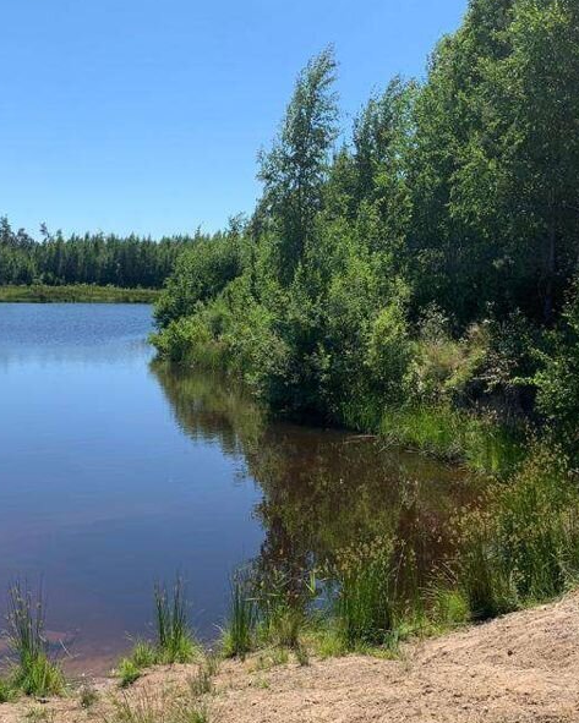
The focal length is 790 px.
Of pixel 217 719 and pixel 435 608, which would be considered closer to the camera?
pixel 217 719

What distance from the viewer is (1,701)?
7.23m

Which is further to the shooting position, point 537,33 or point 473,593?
point 537,33

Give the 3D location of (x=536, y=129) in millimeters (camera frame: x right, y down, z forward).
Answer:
(5417, -5109, 17337)

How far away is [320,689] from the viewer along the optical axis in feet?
21.3

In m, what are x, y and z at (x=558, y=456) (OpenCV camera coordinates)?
(4.29, 1.51, 12.77)

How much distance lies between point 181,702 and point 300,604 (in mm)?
3109

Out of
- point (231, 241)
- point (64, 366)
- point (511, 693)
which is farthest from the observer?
point (231, 241)

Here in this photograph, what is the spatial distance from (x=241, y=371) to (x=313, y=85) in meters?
12.4

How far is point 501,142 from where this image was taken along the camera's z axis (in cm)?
2092

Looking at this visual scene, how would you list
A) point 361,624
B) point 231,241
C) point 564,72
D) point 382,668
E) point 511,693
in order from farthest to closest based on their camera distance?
point 231,241 > point 564,72 > point 361,624 > point 382,668 > point 511,693

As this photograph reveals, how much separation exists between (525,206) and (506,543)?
12.6 m

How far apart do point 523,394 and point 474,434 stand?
5.32 ft

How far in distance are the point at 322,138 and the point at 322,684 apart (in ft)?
90.2

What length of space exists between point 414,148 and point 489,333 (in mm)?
10612

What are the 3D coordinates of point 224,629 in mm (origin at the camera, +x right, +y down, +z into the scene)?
(-719, 2952, 8823)

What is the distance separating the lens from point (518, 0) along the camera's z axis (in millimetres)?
20811

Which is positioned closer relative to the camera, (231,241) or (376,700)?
(376,700)

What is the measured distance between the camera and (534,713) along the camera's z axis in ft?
17.0

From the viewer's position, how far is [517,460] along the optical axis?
50.1 ft

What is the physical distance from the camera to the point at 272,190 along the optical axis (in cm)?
3192

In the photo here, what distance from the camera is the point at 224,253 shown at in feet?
165

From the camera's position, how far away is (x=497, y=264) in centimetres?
2247
